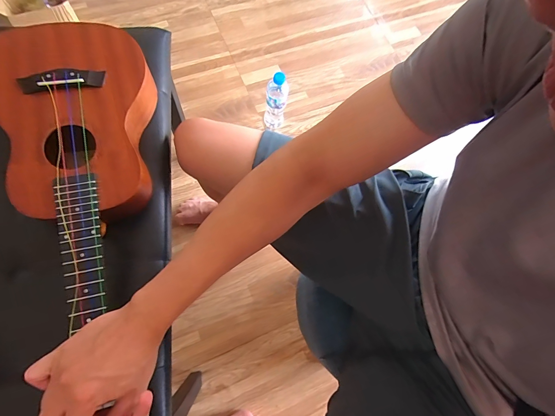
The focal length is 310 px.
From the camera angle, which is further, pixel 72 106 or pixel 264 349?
pixel 264 349

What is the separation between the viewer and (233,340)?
0.85 metres

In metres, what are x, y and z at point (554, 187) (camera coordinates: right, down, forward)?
(0.196, -0.014, 0.220)

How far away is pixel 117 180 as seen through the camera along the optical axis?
1.288 ft

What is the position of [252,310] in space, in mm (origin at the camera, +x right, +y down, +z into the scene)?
(-70, 292, 878)

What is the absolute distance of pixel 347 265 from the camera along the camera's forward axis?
1.444 ft

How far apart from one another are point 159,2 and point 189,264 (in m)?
1.33

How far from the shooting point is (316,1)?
136.1 centimetres

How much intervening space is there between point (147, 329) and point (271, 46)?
3.911 ft

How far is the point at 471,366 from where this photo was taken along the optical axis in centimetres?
34.4

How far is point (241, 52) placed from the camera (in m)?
1.19

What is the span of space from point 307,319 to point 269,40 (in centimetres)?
109.2

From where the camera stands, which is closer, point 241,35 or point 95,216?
point 95,216

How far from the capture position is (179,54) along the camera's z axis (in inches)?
45.83

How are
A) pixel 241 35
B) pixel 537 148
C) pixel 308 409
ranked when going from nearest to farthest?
pixel 537 148, pixel 308 409, pixel 241 35

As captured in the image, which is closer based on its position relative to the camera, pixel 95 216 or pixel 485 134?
pixel 485 134

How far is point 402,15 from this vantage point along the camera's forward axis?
1388mm

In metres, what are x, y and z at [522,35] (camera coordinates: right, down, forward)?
(0.163, -0.114, 0.205)

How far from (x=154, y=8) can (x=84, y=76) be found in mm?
1061

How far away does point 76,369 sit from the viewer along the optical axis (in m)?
0.29

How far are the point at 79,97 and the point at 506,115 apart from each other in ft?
1.54

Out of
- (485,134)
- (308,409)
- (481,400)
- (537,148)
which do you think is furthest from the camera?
(308,409)

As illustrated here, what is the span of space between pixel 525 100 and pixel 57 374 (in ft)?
1.48
